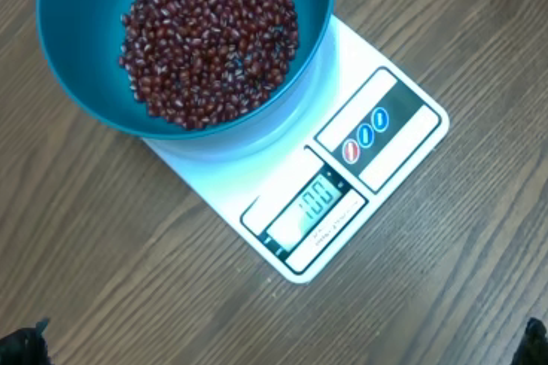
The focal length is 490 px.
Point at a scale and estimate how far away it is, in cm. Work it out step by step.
Position in the image: (297, 172)
Endpoints: (222, 216), (379, 53)
Span in the image = √((379 - 222)² + (216 - 53)²) = 226 px
Actual span ≈ 15.2 cm
Distance from the camera = focal length × actual span / span in the image = 490 × 15.2 / 226 = 33.0 cm
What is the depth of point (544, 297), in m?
0.310
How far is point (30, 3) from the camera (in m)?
0.391
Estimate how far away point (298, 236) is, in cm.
31.8
